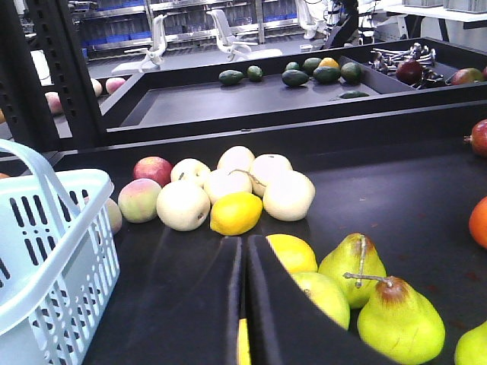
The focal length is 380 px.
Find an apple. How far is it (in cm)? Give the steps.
Pixel: (183, 204)
Opposite edges: (160, 194), (206, 217)
Apparent size = √((206 - 160)² + (217 - 194)²) = 51 px
Real size ≈ 8.4 cm
Distance = focal length × real size / apparent size = 380 × 8.4 / 51 = 62.6 cm
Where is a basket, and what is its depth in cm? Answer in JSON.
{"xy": [59, 269], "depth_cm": 34.0}
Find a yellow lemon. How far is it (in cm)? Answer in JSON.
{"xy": [327, 61], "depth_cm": 139.6}
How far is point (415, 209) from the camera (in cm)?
60.3
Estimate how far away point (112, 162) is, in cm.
83.8
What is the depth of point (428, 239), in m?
0.53
